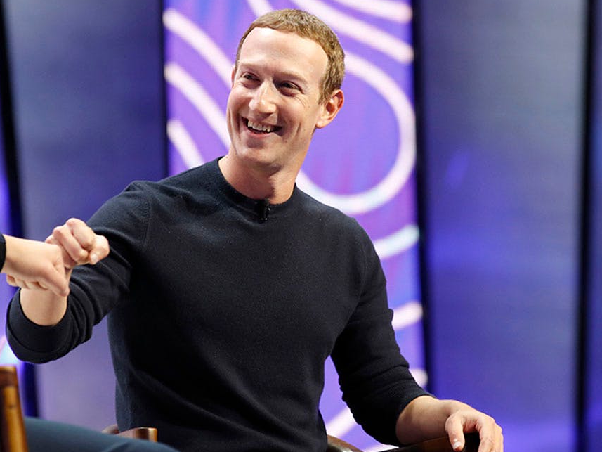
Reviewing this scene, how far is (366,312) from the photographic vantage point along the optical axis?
4.88 metres

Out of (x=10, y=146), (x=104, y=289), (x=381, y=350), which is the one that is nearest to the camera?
(x=104, y=289)

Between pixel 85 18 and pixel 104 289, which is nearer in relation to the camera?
pixel 104 289

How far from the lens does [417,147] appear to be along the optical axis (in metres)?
8.26

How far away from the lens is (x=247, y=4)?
802 centimetres

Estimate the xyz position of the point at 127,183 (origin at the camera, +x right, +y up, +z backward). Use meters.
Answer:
(-0.67, 0.16, -7.63)

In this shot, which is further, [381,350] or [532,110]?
[532,110]

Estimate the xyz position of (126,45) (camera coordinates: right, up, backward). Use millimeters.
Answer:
(-671, 693, -7635)

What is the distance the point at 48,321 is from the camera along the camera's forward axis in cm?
375

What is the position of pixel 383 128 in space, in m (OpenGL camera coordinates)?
(0.34, 0.40, -8.21)

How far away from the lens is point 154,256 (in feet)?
13.9

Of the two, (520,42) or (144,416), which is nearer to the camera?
(144,416)

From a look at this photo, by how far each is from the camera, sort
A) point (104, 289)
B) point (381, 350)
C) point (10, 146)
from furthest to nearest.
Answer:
point (10, 146) → point (381, 350) → point (104, 289)

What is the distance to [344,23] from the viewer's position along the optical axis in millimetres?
8182

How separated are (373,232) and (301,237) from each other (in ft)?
11.9

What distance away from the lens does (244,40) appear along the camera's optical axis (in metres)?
4.75

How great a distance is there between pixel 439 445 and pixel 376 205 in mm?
4025

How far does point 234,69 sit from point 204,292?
2.34 feet

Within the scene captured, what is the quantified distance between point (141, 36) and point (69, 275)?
415cm

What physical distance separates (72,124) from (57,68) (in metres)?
0.22

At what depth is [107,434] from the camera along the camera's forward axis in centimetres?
308

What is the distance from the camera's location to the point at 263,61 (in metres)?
4.62

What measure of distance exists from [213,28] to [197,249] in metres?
3.72
